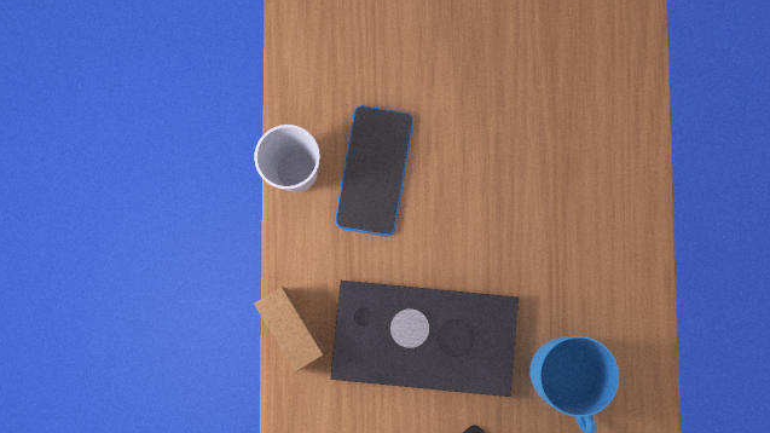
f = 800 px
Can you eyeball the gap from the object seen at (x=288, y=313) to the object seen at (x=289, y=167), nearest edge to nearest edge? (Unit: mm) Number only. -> 111
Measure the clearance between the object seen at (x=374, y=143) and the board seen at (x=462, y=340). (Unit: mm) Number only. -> 59
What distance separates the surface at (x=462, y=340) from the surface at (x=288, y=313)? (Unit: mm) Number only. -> 210
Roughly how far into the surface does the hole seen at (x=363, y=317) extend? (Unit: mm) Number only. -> 10
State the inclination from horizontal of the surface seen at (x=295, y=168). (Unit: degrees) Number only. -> 0
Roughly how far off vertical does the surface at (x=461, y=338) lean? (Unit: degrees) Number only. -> 90
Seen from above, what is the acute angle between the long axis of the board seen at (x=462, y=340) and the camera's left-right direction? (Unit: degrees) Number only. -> 6
